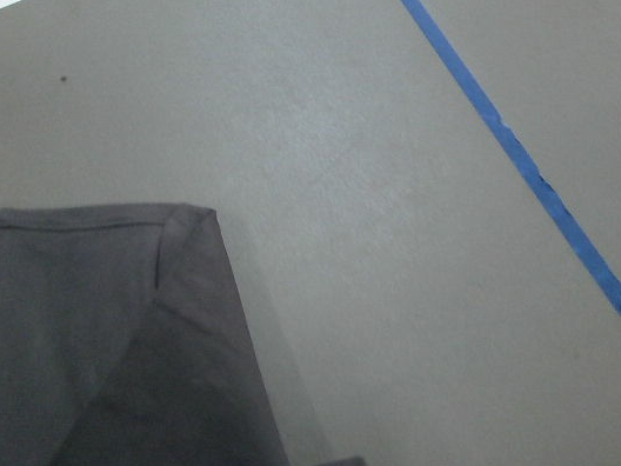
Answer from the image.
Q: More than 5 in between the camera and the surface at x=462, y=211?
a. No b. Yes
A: b
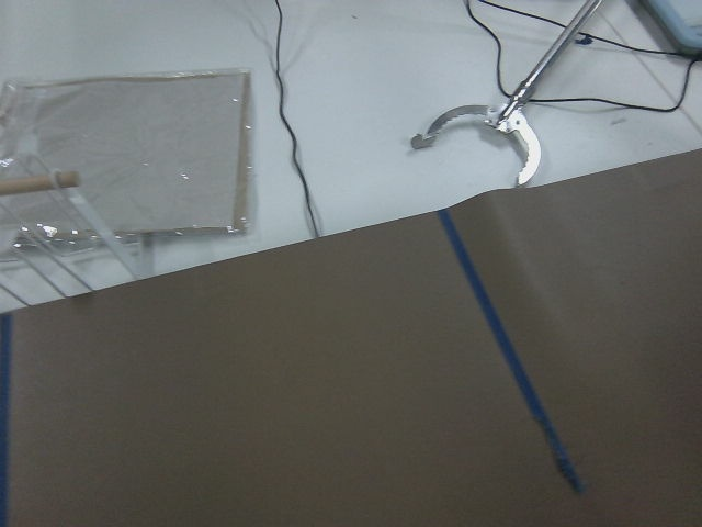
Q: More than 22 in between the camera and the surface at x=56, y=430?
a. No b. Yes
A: a
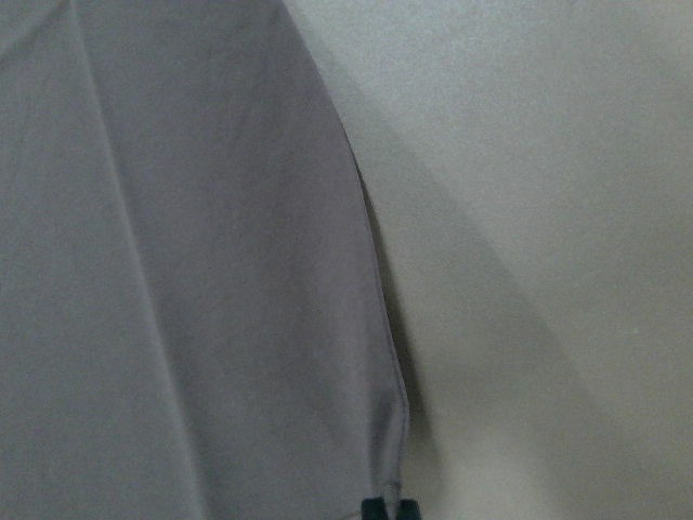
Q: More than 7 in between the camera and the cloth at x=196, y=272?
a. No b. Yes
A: b
